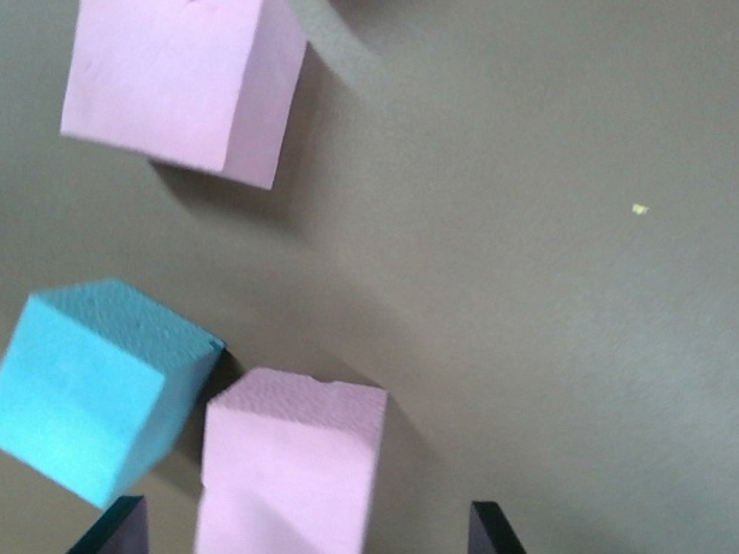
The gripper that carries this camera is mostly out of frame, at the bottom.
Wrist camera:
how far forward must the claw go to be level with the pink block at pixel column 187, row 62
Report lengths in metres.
about 0.020 m
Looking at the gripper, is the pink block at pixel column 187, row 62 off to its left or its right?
left
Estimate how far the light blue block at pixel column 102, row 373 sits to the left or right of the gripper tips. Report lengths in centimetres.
7.5 cm to the left
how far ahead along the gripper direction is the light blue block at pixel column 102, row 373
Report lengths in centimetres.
about 3.3 cm
